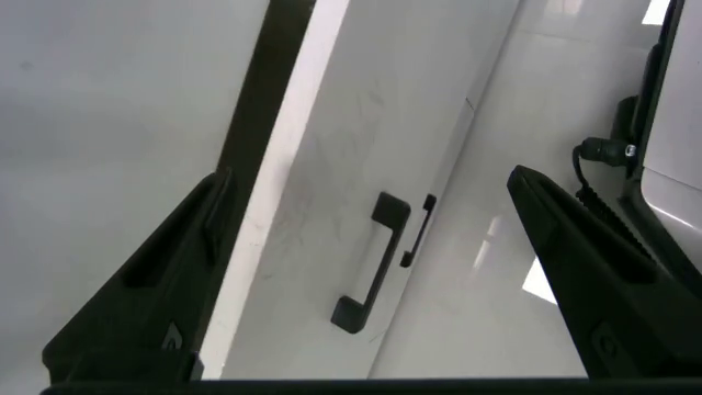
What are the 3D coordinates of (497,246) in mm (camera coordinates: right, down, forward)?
(252, 73, 622)

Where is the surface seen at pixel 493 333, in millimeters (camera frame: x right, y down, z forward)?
(241, 219, 612)

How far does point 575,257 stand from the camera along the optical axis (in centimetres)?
9.5

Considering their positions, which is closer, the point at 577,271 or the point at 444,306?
the point at 577,271

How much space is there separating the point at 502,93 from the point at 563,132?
0.393 feet

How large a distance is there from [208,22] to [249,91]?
3.6 centimetres

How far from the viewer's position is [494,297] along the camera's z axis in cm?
61.9

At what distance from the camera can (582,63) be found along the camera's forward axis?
58.3cm

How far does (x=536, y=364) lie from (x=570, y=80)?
1.532 feet

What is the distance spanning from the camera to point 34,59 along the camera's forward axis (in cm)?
11.2

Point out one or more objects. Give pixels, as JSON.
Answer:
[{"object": "drawer handle", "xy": [385, 270]}]

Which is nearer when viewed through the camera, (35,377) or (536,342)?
(35,377)

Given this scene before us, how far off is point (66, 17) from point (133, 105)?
0.034 meters

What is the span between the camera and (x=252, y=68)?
17.8 centimetres

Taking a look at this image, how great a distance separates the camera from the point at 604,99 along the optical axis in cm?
56.5

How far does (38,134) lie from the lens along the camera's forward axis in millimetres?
120

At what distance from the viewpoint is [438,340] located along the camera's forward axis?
65.1 cm
